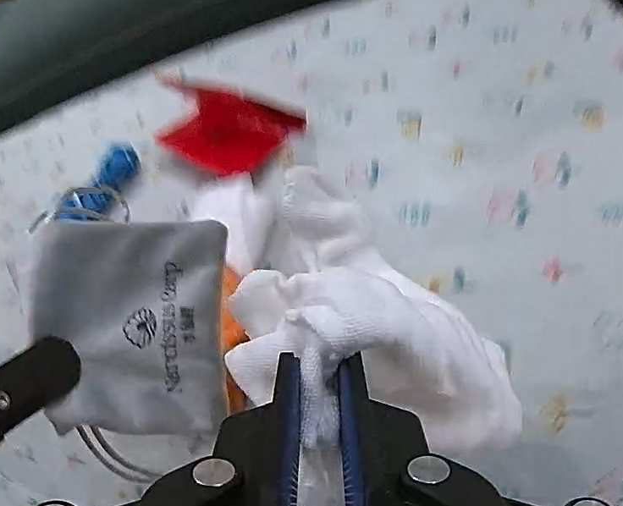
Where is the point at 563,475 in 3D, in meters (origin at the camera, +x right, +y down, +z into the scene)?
(0.096, 0.086, 0.172)

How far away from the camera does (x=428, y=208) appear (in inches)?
9.83

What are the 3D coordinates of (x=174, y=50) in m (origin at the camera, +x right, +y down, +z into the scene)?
(-0.221, -0.324, 0.779)

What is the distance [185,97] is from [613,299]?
1.028 feet

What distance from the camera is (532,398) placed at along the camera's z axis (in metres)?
0.191

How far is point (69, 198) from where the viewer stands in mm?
346

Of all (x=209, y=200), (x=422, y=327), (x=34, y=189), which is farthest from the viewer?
(x=34, y=189)

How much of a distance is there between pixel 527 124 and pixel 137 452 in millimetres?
264

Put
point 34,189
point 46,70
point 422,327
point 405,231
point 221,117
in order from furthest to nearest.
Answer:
point 46,70 → point 34,189 → point 221,117 → point 405,231 → point 422,327

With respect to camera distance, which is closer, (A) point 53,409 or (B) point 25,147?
(A) point 53,409

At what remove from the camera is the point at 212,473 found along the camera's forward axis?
7.8 cm

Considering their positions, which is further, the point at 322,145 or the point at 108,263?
the point at 322,145

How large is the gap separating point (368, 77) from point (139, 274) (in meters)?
0.201

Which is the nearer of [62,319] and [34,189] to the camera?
[62,319]

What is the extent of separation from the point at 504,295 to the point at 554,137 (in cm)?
8.9

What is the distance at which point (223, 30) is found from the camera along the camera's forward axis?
2.467 ft

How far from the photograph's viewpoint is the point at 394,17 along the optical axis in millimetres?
325

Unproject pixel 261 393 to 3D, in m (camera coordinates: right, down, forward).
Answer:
(-0.013, 0.035, 0.129)

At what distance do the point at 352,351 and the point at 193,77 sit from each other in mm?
322

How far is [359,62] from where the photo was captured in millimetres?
317

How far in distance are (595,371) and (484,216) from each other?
8.9 cm

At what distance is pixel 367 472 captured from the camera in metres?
0.080

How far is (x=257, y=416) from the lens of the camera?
94mm
